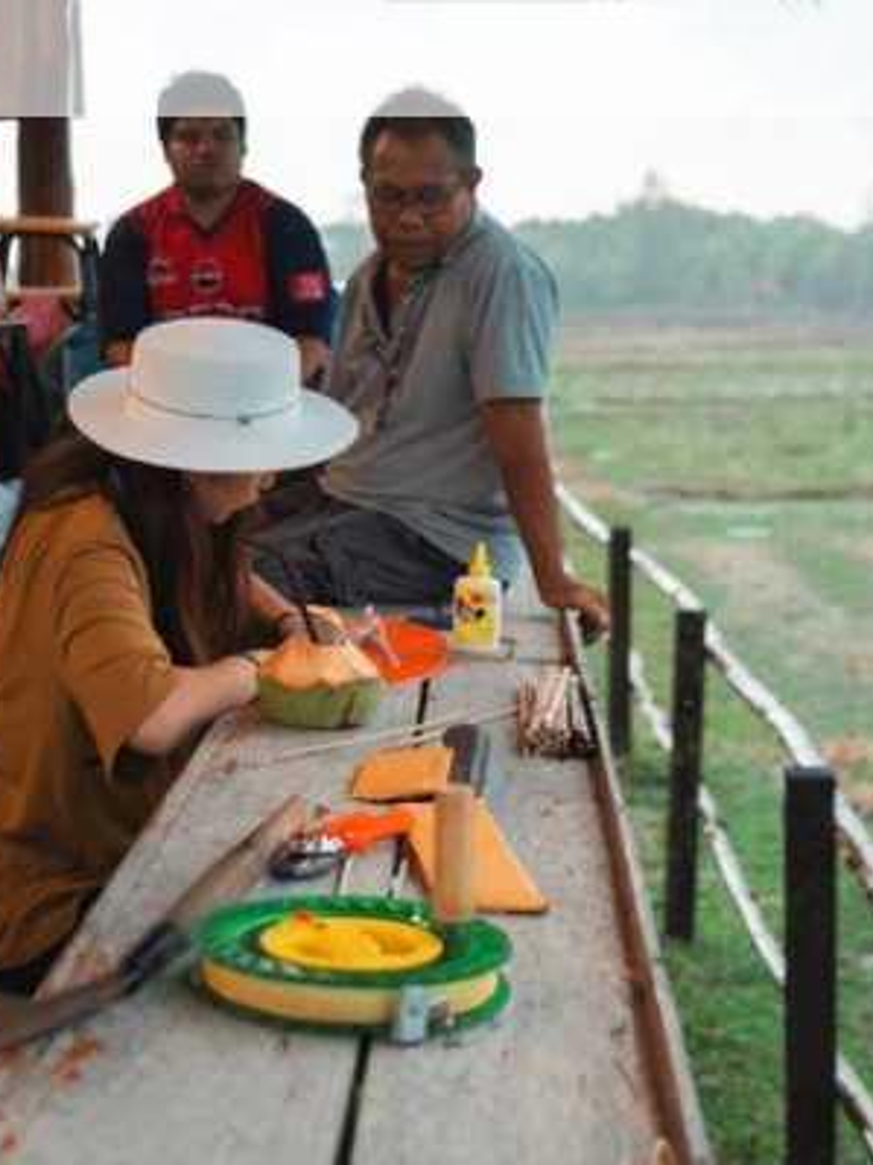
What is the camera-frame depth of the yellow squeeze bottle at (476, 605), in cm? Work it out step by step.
Edges: (480, 543), (475, 654)
True size across the line of sight ≈ 14.4 cm
Size in the image = sqrt((480 - 475)^2 + (654 - 543)^2) = 111 px
Focal length ≈ 2110 px
Depth = focal length * true size / size in the image = 2110 * 14.4 / 111 = 273.7 cm
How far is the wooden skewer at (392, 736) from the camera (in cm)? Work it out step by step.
Edges: (234, 764), (510, 717)
True size across the line of sight ≈ 29.6 cm
Size in the image = sqrt((510 - 234)^2 + (764 - 717)^2) = 280 px
Depth = focal length * true size / size in the image = 2110 * 29.6 / 280 = 223.1 cm
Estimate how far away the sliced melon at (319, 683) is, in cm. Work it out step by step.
Edges: (258, 682), (383, 682)
True size across the line of sight ≈ 13.5 cm
Size in the image = 383 - 258 = 125 px
Depth = focal length * true size / size in the image = 2110 * 13.5 / 125 = 227.9 cm
